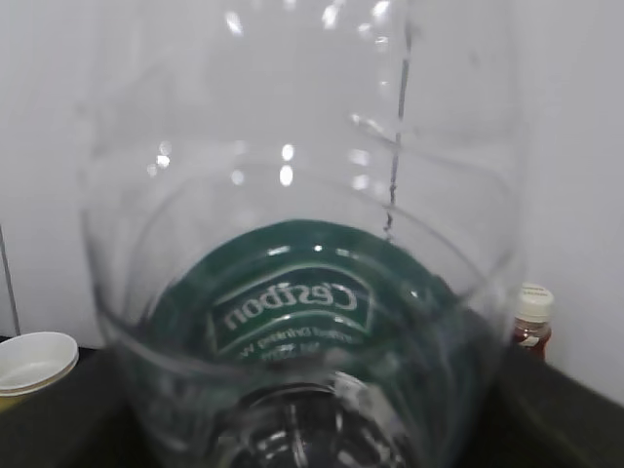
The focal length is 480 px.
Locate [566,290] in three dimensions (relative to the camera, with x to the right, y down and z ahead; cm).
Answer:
(20.3, 5.9, 38.8)

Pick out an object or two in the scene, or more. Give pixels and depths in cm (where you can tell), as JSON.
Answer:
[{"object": "brown drink bottle", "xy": [530, 317], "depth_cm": 34.0}, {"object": "cestbon", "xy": [292, 194]}, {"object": "yellow paper cup", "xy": [35, 360], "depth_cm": 36.7}]

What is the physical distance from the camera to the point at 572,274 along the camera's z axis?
38.3cm

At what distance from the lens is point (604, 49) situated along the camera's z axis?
33.3 cm

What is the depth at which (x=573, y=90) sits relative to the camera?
0.34 m

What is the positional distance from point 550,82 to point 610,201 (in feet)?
0.33

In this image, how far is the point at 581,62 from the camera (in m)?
0.34

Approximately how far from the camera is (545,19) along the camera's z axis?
0.34 meters

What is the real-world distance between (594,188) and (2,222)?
0.53 m

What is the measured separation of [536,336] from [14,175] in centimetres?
47.2

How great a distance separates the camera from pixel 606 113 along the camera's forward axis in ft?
1.13

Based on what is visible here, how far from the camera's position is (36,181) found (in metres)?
0.45

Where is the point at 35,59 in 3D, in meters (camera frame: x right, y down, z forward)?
(-0.240, -0.135, 0.415)

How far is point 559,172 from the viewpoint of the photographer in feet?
1.19

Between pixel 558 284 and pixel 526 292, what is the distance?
60 millimetres
